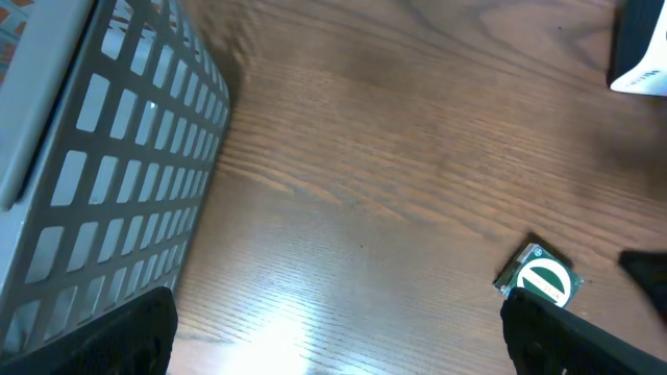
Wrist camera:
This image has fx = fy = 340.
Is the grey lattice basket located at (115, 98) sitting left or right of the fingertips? left
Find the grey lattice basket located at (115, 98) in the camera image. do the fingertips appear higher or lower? lower
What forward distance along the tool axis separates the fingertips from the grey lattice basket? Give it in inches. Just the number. 4.1
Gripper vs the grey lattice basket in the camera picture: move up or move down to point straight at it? up
